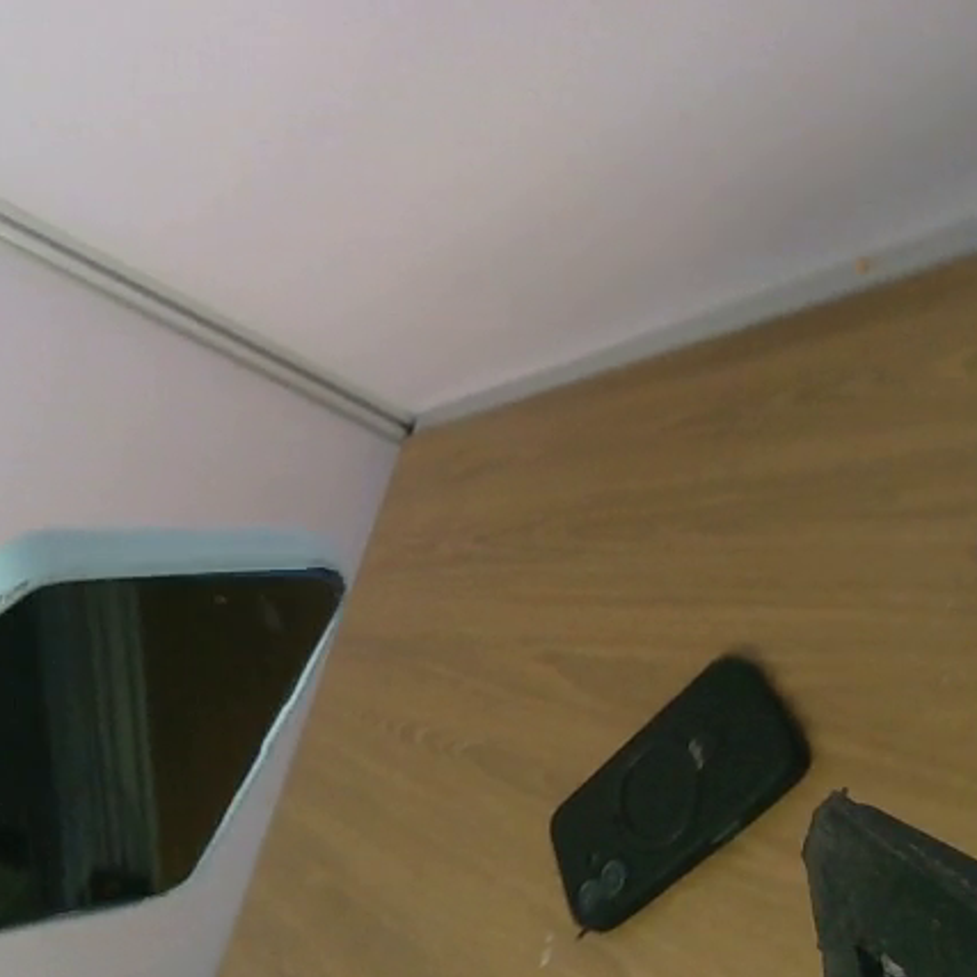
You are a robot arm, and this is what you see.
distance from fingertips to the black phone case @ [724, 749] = 14.3in
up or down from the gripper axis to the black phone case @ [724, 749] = down
